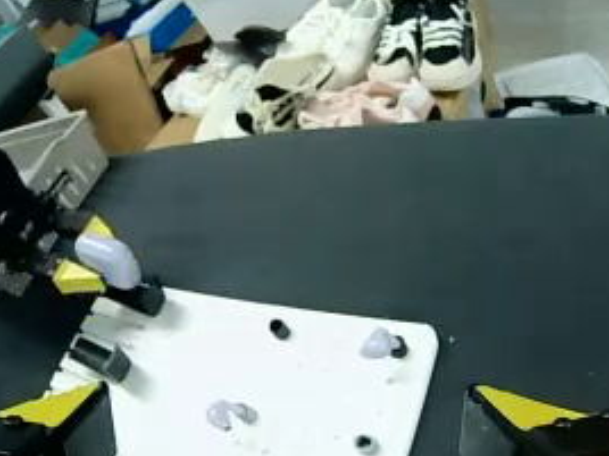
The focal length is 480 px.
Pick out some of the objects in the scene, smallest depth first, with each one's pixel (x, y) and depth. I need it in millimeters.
white sneaker: [280, 87], 814 mm
cardboard box: [180, 130], 1089 mm
cardboard box: [110, 82], 1594 mm

